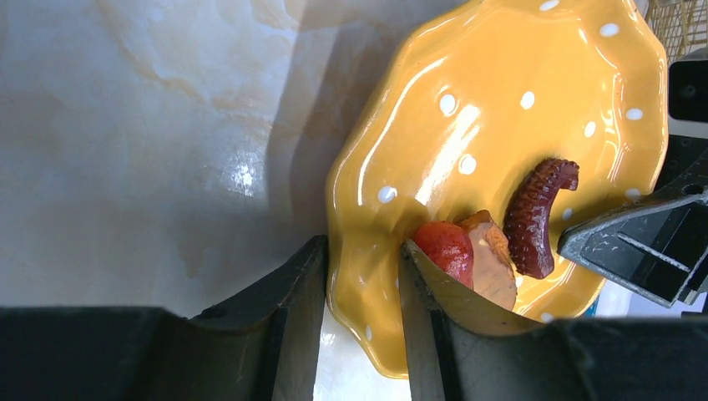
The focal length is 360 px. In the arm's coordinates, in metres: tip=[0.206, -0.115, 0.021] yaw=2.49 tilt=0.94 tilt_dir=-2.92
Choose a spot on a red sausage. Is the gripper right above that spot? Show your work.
Red sausage: at (441, 238)
Spot straight below the gripper: (359, 247)
Error right in the image ≈ 0.026 m
Error up in the image ≈ 0.004 m
Image right, in the arm's axes = (cos(yaw), sin(yaw)) = (cos(2.49), sin(2.49)) = (-0.795, 0.606)
Image up, in the arm's axes = (-sin(yaw), cos(yaw)) = (-0.606, -0.795)
Move = error right × image right + error up × image up = 0.026 × (-0.795, 0.606) + 0.004 × (-0.606, -0.795) = (-0.023, 0.013) m
New position = tip + move = (0.206, -0.115) + (-0.023, 0.013) = (0.183, -0.102) m
Distance to move = √((-0.023)² + 0.013²) = 0.026 m
Lined up (within 0.02 m)? 0.026 ≥ 0.02, so no
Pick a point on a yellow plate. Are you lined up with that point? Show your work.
Yellow plate: at (524, 81)
Spot straight below the gripper: (359, 247)
Error right in the image ≈ 0.071 m
Error up in the image ≈ 0.070 m
Image right, in the arm's axes = (cos(yaw), sin(yaw)) = (cos(2.49), sin(2.49)) = (-0.795, 0.606)
Image up, in the arm's axes = (-sin(yaw), cos(yaw)) = (-0.606, -0.795)
Move = error right × image right + error up × image up = 0.071 × (-0.795, 0.606) + 0.070 × (-0.606, -0.795) = (-0.099, -0.013) m
New position = tip + move = (0.206, -0.115) + (-0.099, -0.013) = (0.107, -0.128) m
Distance to move = √((-0.099)² + (-0.013)²) = 0.100 m
Lined up (within 0.02 m)? 0.100 ≥ 0.02, so no
